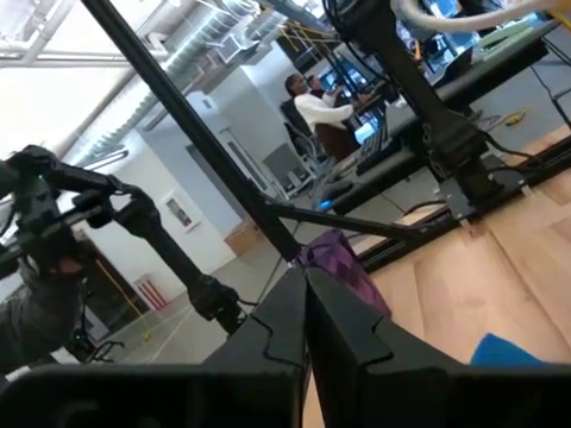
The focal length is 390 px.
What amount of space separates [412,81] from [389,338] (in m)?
0.642

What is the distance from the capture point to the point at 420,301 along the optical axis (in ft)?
1.945

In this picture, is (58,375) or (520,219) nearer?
(58,375)

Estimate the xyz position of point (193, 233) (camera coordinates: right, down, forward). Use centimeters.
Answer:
(-111.6, 23.7, 459.4)

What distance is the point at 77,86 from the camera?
3.573 meters

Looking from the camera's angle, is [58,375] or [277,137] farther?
[277,137]

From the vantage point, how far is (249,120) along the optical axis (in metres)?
4.697

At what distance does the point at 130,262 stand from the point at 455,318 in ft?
14.252

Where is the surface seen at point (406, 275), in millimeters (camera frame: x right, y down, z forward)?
(213, 109, 687)

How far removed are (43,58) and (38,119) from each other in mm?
913

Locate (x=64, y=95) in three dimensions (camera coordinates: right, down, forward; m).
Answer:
(-2.077, -1.112, 3.518)

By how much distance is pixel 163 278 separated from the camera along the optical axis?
4398 millimetres

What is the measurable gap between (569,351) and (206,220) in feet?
14.322

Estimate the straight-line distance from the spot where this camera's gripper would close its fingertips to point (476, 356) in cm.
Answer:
33.2

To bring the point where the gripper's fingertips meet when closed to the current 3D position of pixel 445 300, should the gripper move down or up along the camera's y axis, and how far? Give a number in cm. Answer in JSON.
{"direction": "down", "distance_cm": 10.5}

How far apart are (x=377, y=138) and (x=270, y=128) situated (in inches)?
137.61

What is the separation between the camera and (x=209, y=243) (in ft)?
15.169

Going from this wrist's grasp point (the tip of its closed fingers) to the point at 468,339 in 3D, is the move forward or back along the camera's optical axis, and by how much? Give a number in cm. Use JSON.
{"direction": "forward", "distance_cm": 35.5}

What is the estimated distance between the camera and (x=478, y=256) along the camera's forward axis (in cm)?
59.8

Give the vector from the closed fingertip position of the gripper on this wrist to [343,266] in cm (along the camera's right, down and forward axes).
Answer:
(8.0, 6.1, 47.6)

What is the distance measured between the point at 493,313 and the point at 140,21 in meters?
3.869

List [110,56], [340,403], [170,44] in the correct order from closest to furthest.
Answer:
1. [340,403]
2. [110,56]
3. [170,44]

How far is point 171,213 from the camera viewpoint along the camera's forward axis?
4.541 meters

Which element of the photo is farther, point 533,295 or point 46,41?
point 46,41

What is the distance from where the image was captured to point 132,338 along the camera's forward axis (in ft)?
13.467

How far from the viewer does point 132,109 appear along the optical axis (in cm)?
393.2

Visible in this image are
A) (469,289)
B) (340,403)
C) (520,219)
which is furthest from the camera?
(520,219)
